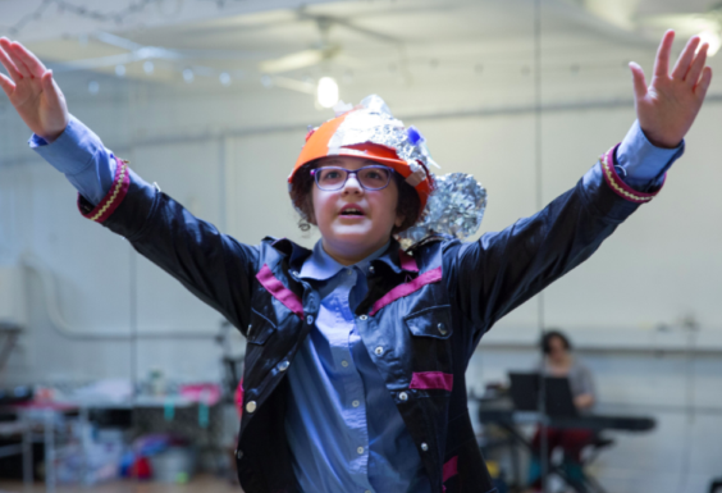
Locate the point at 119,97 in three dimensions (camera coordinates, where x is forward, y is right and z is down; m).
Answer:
(4.12, -1.31, -0.80)

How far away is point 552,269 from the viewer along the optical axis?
4.02 feet

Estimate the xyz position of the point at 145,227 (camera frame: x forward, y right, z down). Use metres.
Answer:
(1.31, -0.37, -0.03)

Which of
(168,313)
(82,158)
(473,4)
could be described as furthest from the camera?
(168,313)

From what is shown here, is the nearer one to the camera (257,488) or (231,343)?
(257,488)

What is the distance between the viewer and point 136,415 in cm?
402

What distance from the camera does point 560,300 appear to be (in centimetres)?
369

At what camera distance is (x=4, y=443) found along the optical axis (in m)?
4.36

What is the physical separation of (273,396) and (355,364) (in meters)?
0.16

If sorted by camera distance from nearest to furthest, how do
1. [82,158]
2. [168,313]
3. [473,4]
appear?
[82,158]
[473,4]
[168,313]

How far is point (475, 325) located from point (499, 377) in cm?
222

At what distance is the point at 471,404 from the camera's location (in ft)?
11.4

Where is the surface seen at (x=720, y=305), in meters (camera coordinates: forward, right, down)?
(3.50, 1.64, 0.27)

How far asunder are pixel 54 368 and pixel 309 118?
2.08 metres

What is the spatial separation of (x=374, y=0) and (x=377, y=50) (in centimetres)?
22

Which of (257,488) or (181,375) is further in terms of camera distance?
(181,375)

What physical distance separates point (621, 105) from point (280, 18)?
1.66m

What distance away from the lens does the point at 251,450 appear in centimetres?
131

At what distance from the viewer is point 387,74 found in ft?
11.5

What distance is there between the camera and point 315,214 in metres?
1.44

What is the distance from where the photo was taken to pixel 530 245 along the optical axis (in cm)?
122

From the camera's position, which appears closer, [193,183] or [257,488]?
[257,488]

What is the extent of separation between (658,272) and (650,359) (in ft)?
1.45
